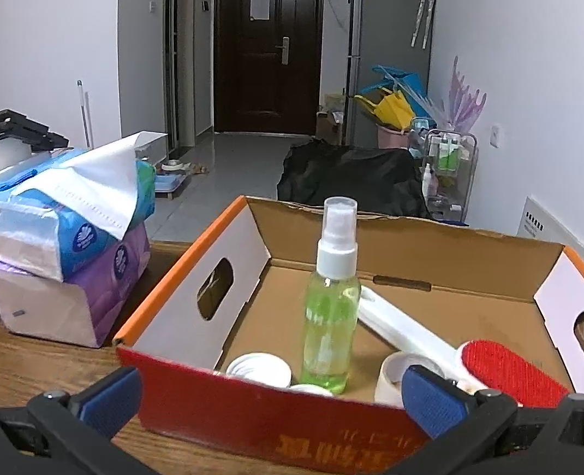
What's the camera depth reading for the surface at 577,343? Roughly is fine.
27 cm

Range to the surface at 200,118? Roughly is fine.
415 cm

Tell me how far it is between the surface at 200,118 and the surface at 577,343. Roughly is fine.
428 cm

